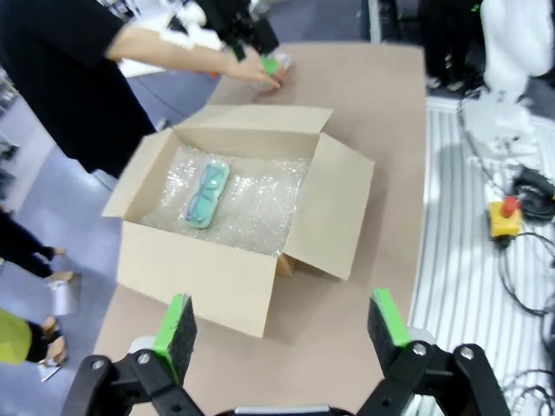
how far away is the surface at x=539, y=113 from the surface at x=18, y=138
approx. 5.23 m
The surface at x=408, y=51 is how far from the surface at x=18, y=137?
approx. 4.23 m
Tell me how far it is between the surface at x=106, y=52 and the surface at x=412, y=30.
approx. 2.36 m
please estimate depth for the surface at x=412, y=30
approx. 2.09 m
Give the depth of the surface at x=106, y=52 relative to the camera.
approx. 0.65 m
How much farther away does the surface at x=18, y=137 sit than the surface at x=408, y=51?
approx. 2.13 m
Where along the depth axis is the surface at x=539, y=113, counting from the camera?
approx. 1.52 m
